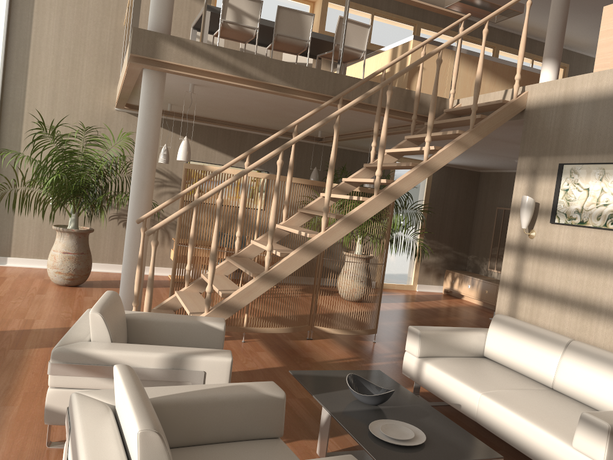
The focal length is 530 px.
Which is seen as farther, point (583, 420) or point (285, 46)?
point (285, 46)

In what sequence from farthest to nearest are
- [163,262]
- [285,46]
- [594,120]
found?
[163,262] > [285,46] > [594,120]

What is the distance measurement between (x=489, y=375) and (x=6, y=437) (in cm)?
299

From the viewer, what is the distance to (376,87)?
13.7ft

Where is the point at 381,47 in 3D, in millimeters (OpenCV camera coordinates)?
(1281, -3143, 9123)

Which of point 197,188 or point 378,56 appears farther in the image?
point 378,56

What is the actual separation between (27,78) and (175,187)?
2.45m

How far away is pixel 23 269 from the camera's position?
725 centimetres

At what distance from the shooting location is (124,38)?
681 centimetres

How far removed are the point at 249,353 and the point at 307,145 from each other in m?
4.78

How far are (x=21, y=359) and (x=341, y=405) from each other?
8.17 feet

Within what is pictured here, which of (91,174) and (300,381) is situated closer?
(300,381)

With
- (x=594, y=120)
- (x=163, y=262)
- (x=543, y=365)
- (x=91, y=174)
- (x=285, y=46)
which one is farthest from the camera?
(x=163, y=262)

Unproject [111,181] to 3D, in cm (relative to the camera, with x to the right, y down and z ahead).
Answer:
(-257, -64, 701)

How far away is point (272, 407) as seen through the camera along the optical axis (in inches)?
92.9

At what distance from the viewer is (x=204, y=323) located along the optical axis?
11.4ft

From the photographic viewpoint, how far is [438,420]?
3019 millimetres

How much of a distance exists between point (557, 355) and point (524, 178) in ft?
5.57

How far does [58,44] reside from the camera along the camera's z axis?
7.35 m

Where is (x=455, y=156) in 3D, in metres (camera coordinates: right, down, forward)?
(1.26, -0.62, 4.50)

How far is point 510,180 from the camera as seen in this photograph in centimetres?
943

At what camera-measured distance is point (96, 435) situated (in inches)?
70.2

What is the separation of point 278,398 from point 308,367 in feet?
7.53
